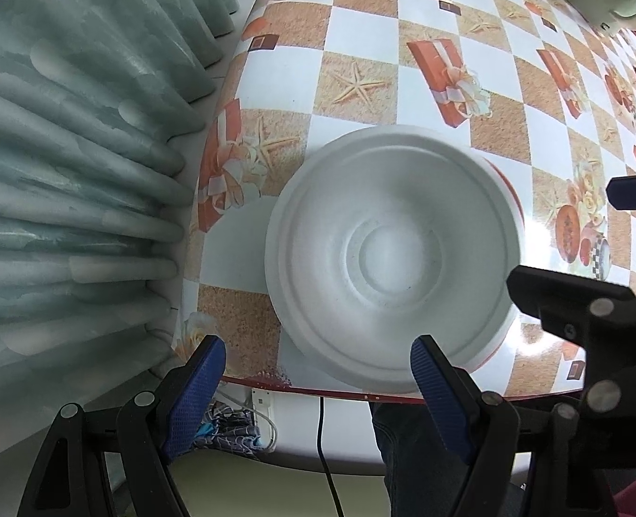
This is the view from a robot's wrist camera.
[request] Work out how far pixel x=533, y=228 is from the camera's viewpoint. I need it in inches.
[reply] About 7.2 in.
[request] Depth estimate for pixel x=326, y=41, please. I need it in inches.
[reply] 7.2 in, roughly.
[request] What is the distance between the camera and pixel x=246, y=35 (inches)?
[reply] Close to 7.4 in.
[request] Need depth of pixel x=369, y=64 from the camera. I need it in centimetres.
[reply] It's 18.4 cm away.
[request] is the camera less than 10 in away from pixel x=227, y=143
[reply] yes
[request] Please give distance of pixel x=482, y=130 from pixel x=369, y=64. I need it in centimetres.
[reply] Best guess: 10.2 cm.
